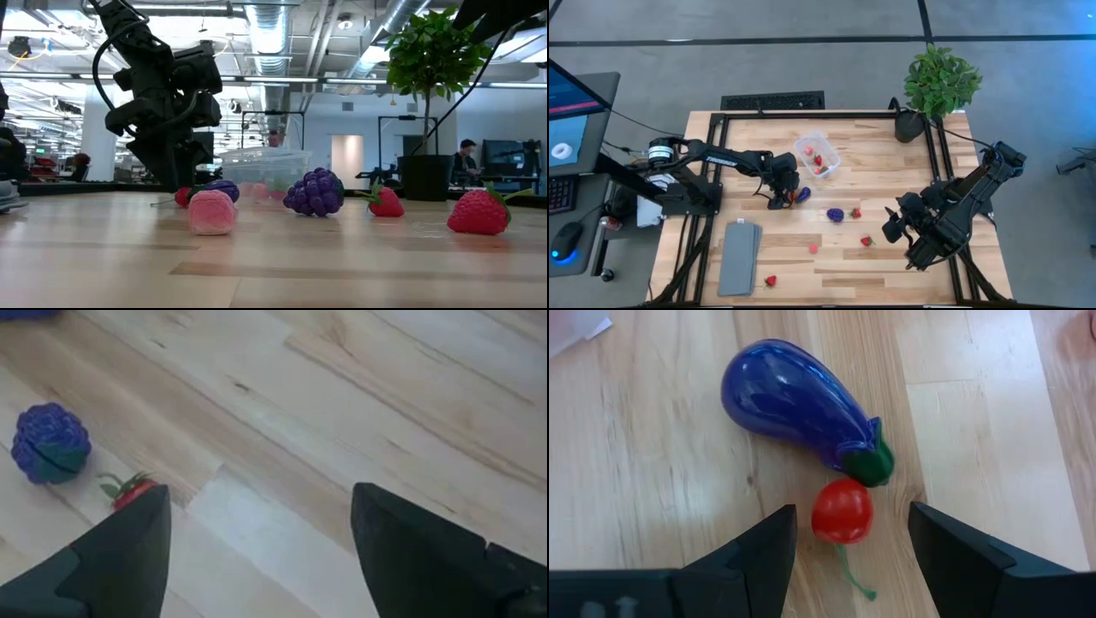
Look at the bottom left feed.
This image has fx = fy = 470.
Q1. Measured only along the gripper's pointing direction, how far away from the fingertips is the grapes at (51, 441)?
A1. Along the tool axis, the grapes at (51, 441) sits beyond the tool tip by 6.9 inches.

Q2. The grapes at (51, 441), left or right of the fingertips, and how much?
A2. The side-to-side move that centers the gripper on the grapes at (51, 441) is 4.5 inches to the left.

